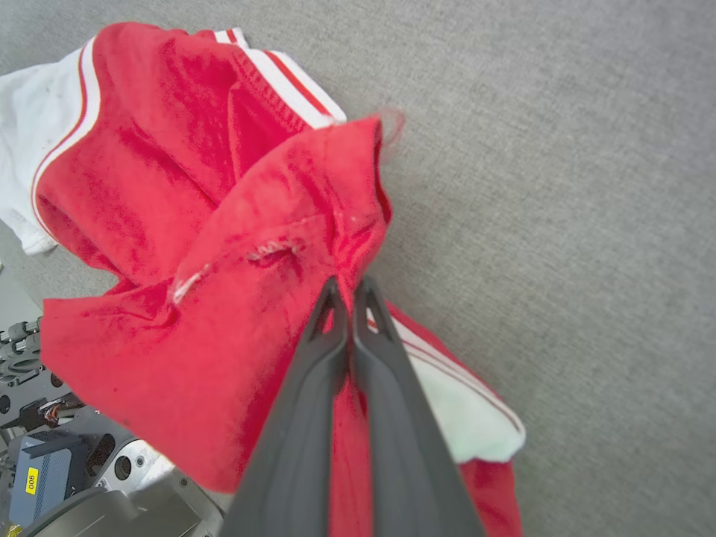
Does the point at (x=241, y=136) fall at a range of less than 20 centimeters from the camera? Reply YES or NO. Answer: YES
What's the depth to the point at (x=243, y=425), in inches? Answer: Looks like 4.6 inches.
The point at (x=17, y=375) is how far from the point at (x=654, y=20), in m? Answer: About 0.729 meters.
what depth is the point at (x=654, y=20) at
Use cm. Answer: 15.2 centimeters or so.
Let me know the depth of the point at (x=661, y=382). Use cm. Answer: Estimated at 13.4 centimeters.
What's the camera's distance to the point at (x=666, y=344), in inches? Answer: Approximately 5.3 inches.
